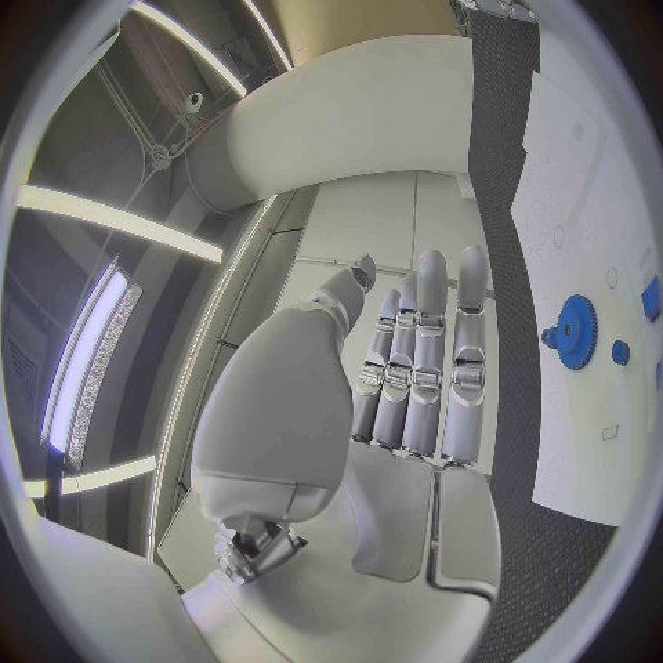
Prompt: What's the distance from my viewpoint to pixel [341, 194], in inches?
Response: about 58 in

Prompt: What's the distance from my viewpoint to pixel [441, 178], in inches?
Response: about 46 in

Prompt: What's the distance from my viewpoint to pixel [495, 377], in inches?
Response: about 29 in

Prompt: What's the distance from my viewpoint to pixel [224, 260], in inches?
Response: about 53 in

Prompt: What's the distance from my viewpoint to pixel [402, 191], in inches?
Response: about 49 in

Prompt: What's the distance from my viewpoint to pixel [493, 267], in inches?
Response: about 12 in

